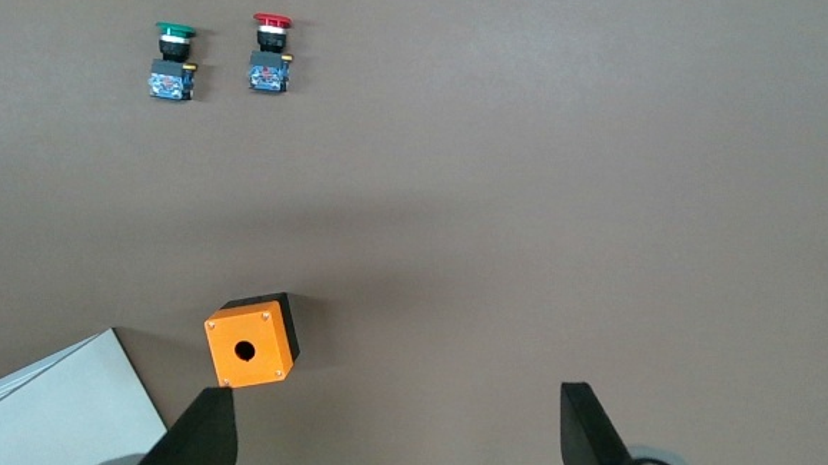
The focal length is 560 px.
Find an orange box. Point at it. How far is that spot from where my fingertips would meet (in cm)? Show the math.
Where the fingertips would meet: pixel (398, 394), depth: about 16.4 cm
Orange box: pixel (252, 339), depth: about 58.0 cm
Ahead = object depth - fingertip depth = 58.0 - 16.4 = 41.6 cm
Right of the fingertips: about -18.2 cm
Down from the fingertips: about 9.5 cm
Straight-line distance = sqrt(ahead^2 + right^2 + down^2) = sqrt(41.6^2 + (-18.2)^2 + 9.5^2) = 46.4 cm
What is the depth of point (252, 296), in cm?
63.9
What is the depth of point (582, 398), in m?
0.135
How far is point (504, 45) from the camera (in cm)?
59.4
